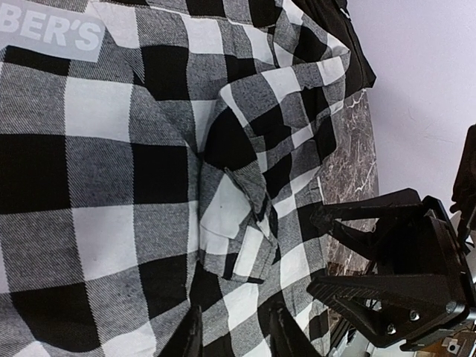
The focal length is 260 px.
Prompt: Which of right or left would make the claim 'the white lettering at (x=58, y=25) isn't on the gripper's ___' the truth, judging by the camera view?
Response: Right

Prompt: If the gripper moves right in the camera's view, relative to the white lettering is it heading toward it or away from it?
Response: Away from it

